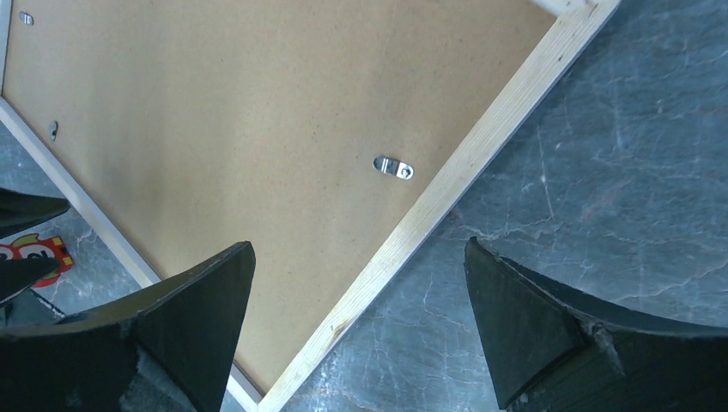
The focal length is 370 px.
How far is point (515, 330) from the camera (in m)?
0.100
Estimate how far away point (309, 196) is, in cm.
23.0
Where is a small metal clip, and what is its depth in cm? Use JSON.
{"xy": [390, 166], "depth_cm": 20.1}
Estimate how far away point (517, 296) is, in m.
0.099
